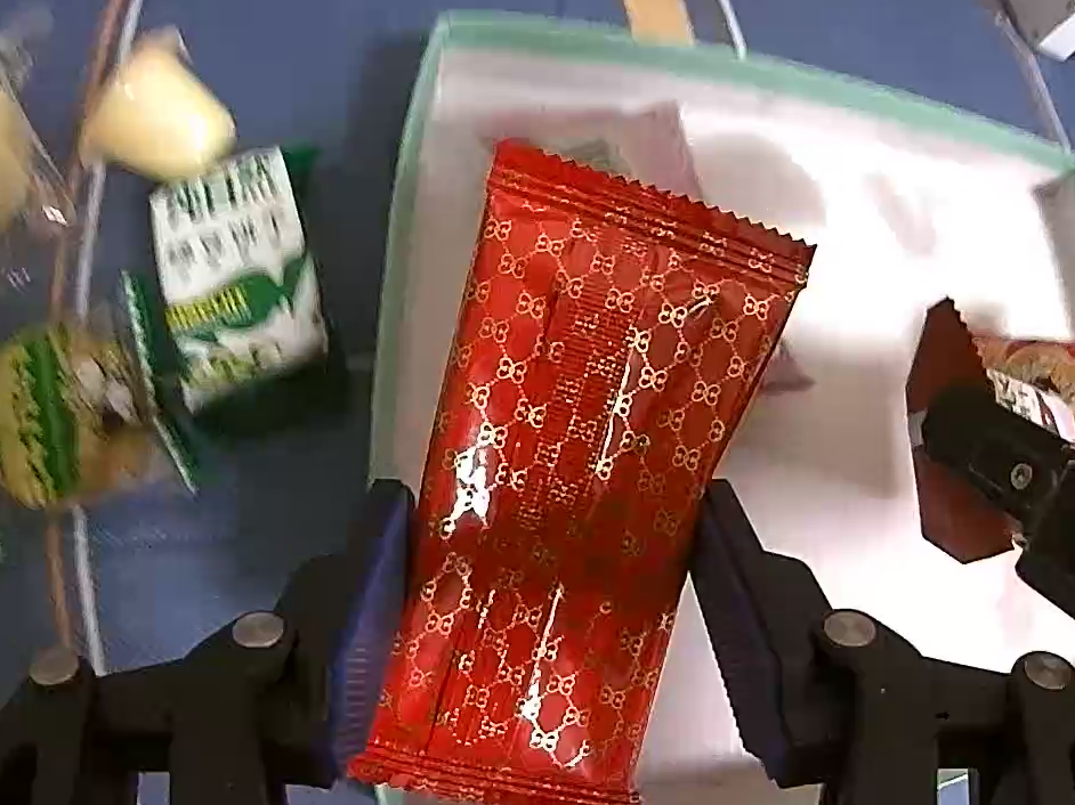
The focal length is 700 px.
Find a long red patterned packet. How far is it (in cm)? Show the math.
Pixel: (620, 314)
Endpoints: (428, 457), (691, 535)
Size in pixels = √((691 - 428)² + (535 - 457)²) = 274 px
Real size ≈ 4.5 cm
Distance from the camera = focal length × real size / size in pixels = 700 × 4.5 / 274 = 11.5 cm
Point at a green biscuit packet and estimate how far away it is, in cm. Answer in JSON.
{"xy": [240, 283], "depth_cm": 16.5}
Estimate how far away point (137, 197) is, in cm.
19.1
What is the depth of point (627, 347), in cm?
11.3
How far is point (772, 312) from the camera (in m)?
0.12
